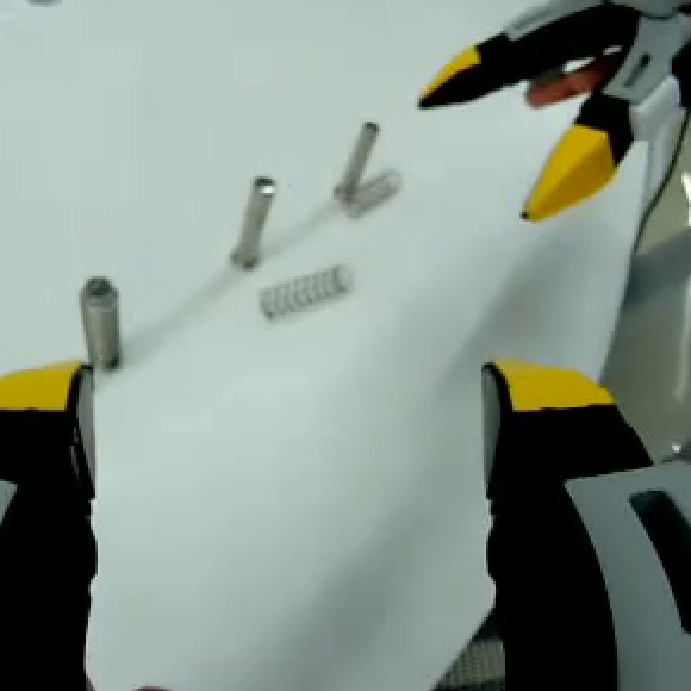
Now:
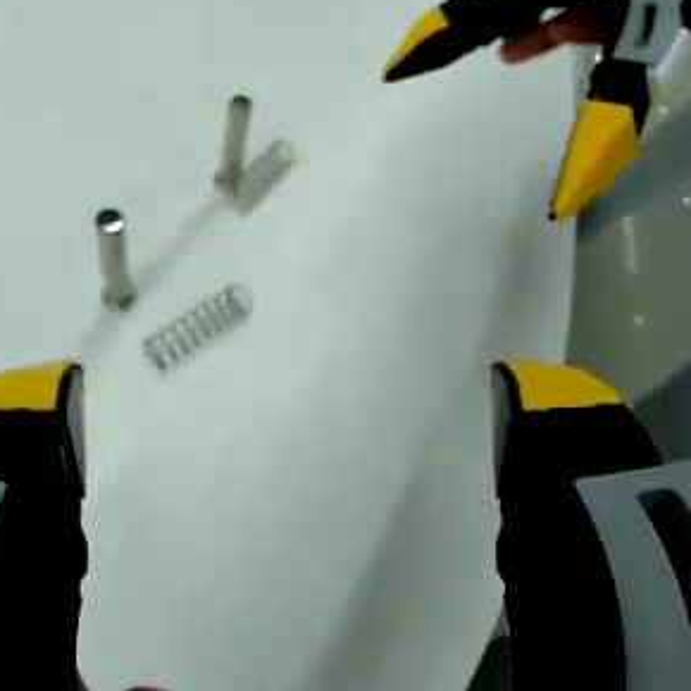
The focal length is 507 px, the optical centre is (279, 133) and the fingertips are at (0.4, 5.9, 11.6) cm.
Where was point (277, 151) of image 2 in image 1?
[388, 178]
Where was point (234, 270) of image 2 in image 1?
[342, 257]
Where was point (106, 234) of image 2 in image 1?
[259, 195]
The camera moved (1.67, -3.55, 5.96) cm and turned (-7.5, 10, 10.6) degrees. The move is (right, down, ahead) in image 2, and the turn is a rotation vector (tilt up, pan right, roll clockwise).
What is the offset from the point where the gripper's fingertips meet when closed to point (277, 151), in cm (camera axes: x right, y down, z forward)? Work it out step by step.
Match in image 1: (388, 178)
Lens distortion: small
With the camera's turn undone = (388, 178) rotated by (7.5, -10, -10.6) degrees = (298, 99)
Parallax in y = 99 − 151 = -52 px
Pixels from centre = 99 − 133 = -34 px
Depth = (focal length × move down − pixels from centre × move ahead) ÷ parallax = (507 × (-3.55) − (-34) × 5.96) ÷ (-52) = (-1799.85 − (-202.64)) ÷ (-52) = -1597.21 ÷ (-52) = 30.7 cm
Right of the camera = (x − centre x) × depth ÷ focal length = (277 − 279) × 30.7 ÷ 507 = -0.1 cm
Down from the camera = (y − centre y) × depth ÷ focal length = (151 − 133) × 30.7 ÷ 507 = 1.1 cm
Offset = (right, down, depth) − fingertips = (-0.1, 1.1, 30.7) − (0.4, 5.9, 11.6) = (-0.5, -4.8, 19.1) cm
Is that point where the fingertips would close? no
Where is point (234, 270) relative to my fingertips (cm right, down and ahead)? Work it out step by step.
Match in image 1: (342, 257)
Lens distortion: small
With the camera's turn undone = (342, 257) rotated by (7.5, -10, -10.6) degrees = (268, 183)
Parallax in y = 183 − 270 = -87 px
Pixels from centre = 183 − 133 = 50 px
Depth = (focal length × move down − pixels from centre × move ahead) ÷ parallax = (507 × (-3.55) − 50 × 5.96) ÷ (-87) = (-1799.85 − 298) ÷ (-87) = -2097.85 ÷ (-87) = 24.1 cm
Right of the camera ≈ -2.2 cm
Down from the camera ≈ 6.7 cm
Offset = (right, down, depth) − fingertips = (-2.2, 6.7, 24.1) − (0.4, 5.9, 11.6) = (-2.6, 0.8, 12.5) cm
Is that point where the fingertips would close? no
